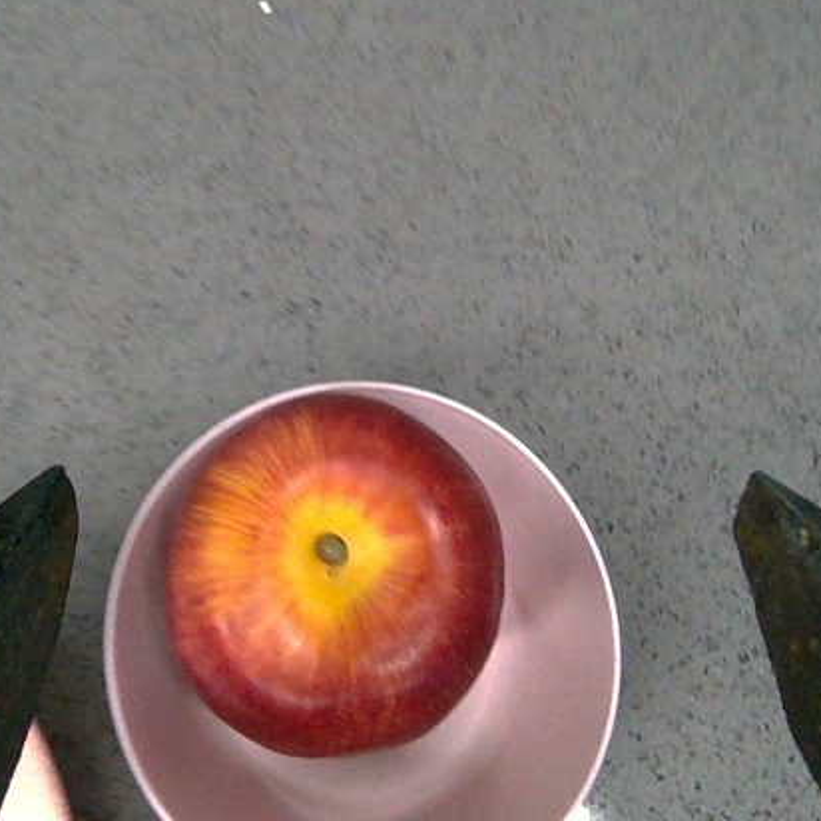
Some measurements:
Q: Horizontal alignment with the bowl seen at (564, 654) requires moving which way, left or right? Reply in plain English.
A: With respect to the fingers, the bowl seen at (564, 654) is located on the right.
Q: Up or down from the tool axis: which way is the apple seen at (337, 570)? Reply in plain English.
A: In the gripper's frame, the vertical direction toward the apple seen at (337, 570) is down.
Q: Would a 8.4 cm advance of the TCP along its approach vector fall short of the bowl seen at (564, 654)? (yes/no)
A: no
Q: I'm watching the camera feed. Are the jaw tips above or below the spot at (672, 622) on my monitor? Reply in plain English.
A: The jaw tips appear above the spot at (672, 622) in the picture.
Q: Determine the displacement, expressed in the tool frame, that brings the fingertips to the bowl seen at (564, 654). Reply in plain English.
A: The fingertips will meet the bowl seen at (564, 654) after a gripper-frame move of 0.049 m to the right, 0.093 m down and 0.052 m forward.
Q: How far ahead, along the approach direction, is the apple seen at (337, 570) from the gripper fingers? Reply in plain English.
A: The gripper's remaining advance to be level with the apple seen at (337, 570) is 0.038 m.
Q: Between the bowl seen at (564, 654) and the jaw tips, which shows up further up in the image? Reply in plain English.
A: In the image, the jaw tips appear further up.
